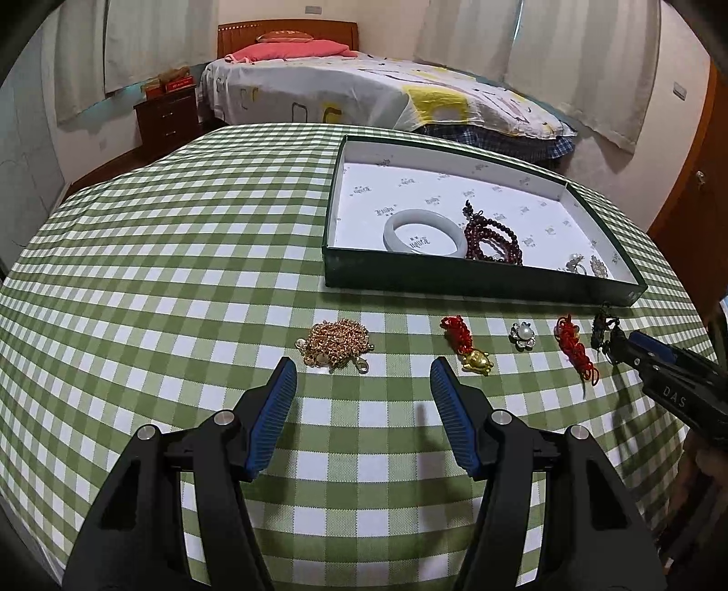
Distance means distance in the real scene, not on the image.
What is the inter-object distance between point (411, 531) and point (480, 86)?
1.617 metres

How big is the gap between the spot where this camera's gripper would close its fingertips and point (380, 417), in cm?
2.9

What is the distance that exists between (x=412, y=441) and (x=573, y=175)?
1892 millimetres

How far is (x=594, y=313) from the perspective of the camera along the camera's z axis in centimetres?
19.6

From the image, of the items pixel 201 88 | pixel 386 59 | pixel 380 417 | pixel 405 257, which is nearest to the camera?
pixel 380 417

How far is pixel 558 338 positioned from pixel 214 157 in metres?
0.440

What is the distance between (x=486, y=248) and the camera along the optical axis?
228 mm

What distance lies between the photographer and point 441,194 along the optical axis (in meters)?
0.281

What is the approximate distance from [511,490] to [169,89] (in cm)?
226.9

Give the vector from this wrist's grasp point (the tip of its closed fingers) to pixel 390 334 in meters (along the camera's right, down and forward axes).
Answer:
(0.016, -0.010, 0.035)

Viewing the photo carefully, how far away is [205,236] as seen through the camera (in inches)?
8.16

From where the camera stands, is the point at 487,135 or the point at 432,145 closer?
the point at 432,145

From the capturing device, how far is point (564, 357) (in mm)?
163

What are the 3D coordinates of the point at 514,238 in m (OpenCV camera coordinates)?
(0.131, -0.048, 0.218)

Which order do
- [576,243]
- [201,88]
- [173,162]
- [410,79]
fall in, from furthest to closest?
[201,88], [410,79], [173,162], [576,243]

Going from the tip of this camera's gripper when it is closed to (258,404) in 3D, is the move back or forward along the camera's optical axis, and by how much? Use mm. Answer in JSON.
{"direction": "back", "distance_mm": 47}

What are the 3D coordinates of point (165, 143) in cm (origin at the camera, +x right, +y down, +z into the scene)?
(-139.5, -104.9, 138.7)

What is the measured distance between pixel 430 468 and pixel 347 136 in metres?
0.324

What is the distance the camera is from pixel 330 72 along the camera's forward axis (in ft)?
1.829

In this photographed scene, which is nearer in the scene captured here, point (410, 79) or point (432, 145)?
point (432, 145)

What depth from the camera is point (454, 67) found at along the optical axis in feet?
4.605

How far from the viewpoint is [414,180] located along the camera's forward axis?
29.6 cm

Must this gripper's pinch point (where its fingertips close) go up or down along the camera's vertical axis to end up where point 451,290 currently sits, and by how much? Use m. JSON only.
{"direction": "up", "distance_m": 0.037}

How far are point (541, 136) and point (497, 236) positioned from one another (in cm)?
111.8

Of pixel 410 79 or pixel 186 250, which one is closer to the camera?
pixel 186 250

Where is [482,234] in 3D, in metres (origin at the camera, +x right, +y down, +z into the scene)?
(0.105, -0.052, 0.232)

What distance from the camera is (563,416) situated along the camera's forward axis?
134 millimetres
